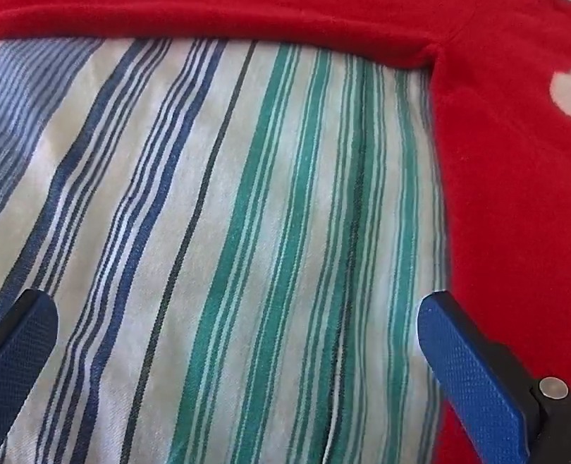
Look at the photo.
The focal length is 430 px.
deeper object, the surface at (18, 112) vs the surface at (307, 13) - the surface at (307, 13)
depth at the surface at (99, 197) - 6.0 inches
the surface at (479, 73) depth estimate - 9.0 inches
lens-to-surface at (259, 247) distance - 6.2 inches
